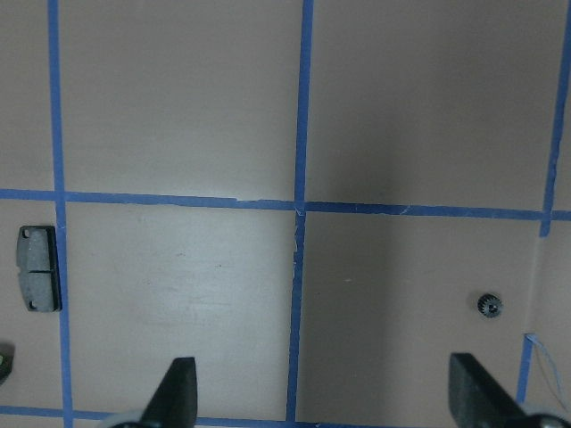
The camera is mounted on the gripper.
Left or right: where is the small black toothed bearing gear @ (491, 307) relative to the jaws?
Right.
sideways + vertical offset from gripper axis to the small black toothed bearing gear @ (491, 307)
Right: 0.190 meters, down: 0.063 meters.
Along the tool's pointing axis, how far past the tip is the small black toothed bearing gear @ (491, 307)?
0.251 meters.
